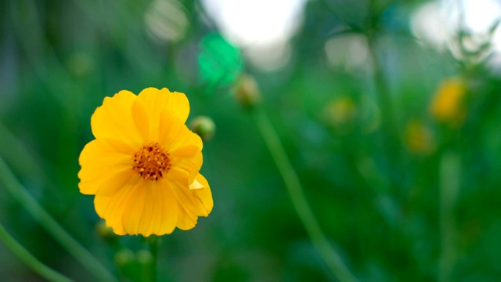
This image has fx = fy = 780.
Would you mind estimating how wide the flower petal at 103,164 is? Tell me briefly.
The span of the flower petal at 103,164 from edge to edge is 20mm.
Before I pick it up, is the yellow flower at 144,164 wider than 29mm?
yes
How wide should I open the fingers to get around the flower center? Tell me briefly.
In reality, the flower center is 13mm wide.
